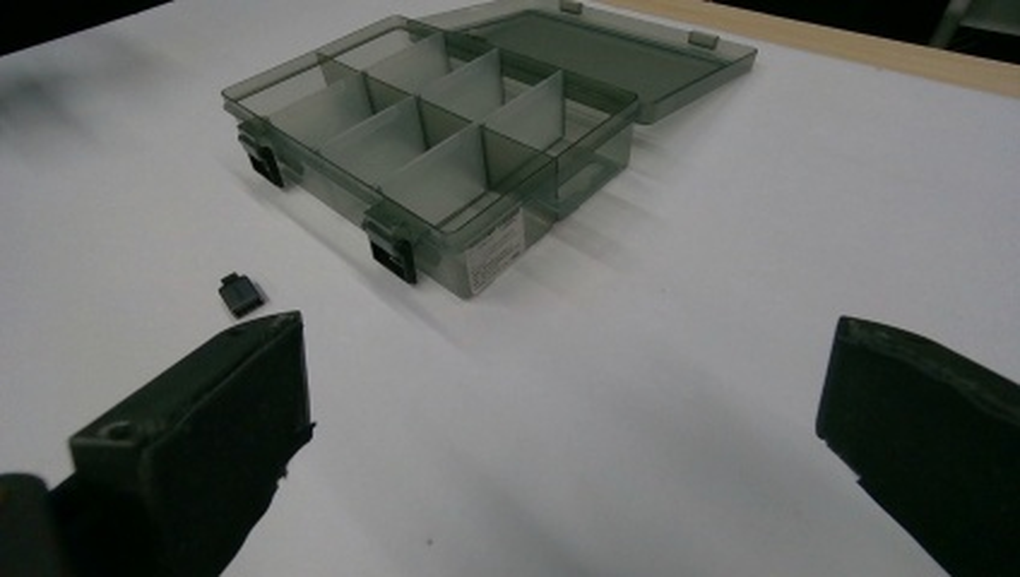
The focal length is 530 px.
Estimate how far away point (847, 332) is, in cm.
7.4
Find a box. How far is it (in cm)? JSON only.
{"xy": [448, 123], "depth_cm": 27.0}
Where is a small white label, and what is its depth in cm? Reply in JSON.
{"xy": [496, 248], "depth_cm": 22.6}
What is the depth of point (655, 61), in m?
0.35
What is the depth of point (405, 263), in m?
0.23
